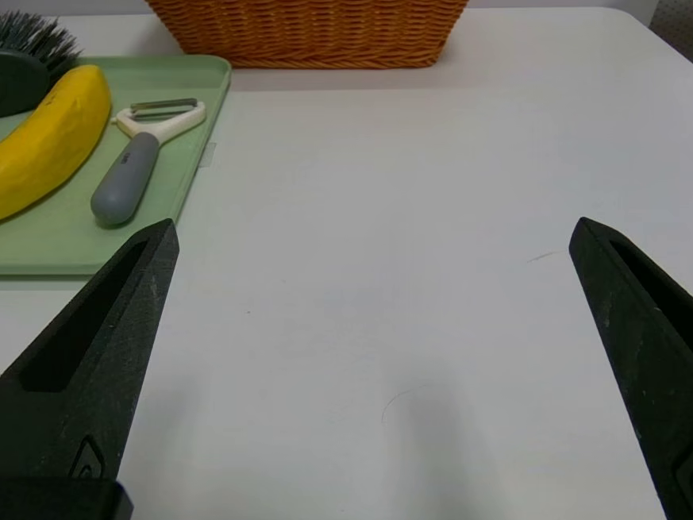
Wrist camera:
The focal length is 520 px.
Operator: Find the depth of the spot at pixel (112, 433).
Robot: The spot at pixel (112, 433) sits about 8.2 centimeters away.
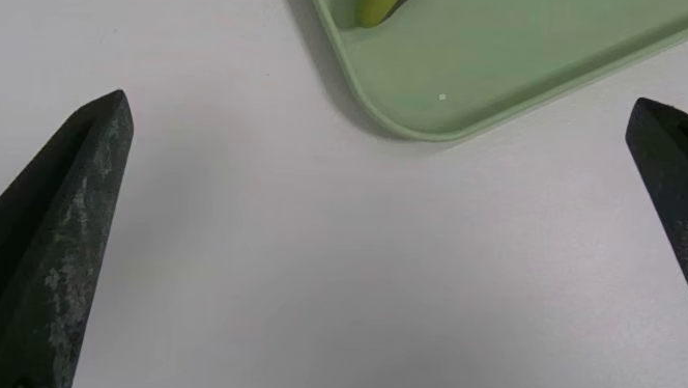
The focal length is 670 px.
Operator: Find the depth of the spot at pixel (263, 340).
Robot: The spot at pixel (263, 340) sits about 24.9 centimeters away.
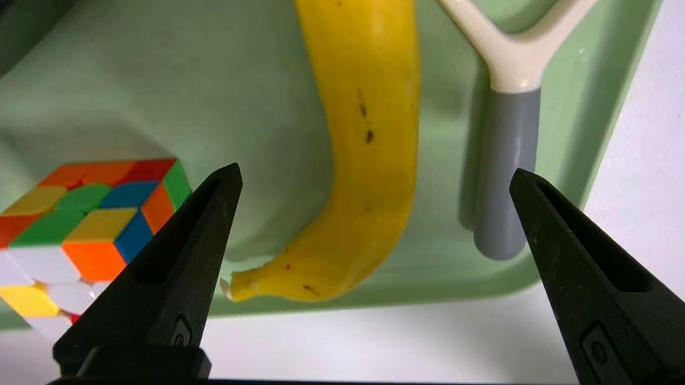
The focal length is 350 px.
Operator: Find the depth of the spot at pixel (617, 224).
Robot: The spot at pixel (617, 224) sits about 18.3 centimeters away.
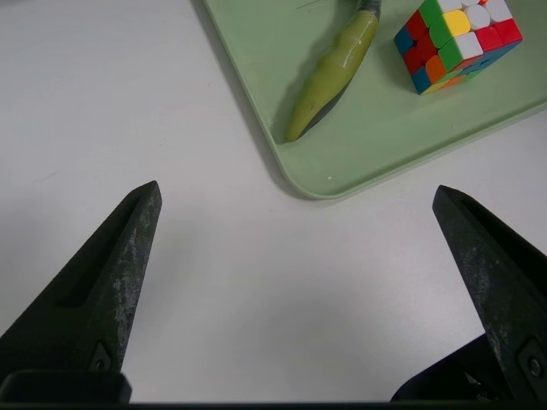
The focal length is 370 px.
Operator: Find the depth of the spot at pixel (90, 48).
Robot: The spot at pixel (90, 48) sits about 26.5 centimeters away.
